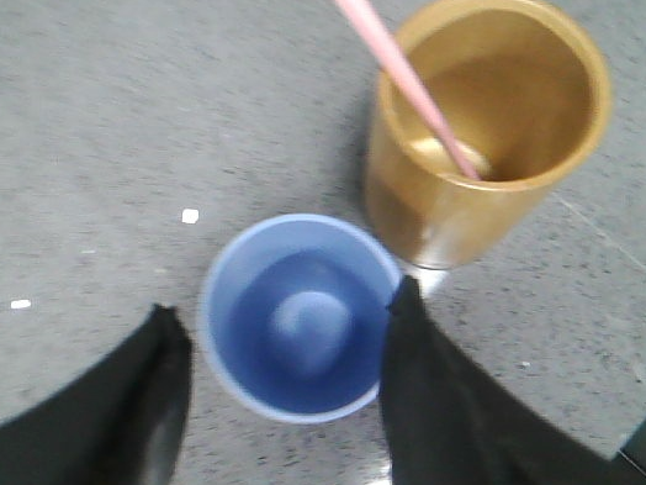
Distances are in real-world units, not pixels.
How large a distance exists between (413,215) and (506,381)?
4.77 inches

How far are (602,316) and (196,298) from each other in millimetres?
216

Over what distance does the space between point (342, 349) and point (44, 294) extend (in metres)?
0.17

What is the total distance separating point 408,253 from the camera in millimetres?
315

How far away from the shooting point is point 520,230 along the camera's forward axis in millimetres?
338

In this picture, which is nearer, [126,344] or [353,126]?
[126,344]

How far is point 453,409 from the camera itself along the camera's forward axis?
86 mm

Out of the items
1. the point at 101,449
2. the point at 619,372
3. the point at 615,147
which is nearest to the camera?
the point at 101,449

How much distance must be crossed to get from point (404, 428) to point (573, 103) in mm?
174

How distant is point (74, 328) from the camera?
13.00 inches

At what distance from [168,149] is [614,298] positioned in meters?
0.26

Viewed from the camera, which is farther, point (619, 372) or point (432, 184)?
point (619, 372)

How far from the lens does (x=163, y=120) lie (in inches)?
14.13

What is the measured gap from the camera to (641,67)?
0.36 m

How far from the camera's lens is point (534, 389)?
1.049 ft

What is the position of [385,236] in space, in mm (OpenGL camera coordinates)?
(32, 3, -318)

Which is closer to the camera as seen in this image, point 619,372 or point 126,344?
point 126,344

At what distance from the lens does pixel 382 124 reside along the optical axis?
219 mm

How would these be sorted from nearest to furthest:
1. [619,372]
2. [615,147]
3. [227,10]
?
[619,372]
[615,147]
[227,10]

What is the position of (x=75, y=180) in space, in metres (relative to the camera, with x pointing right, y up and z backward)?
(-0.146, 0.036, -0.351)

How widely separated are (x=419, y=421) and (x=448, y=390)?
1.2 centimetres

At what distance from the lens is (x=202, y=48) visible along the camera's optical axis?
0.37 m

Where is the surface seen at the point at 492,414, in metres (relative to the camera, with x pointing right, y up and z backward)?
(0.022, -0.022, -0.082)
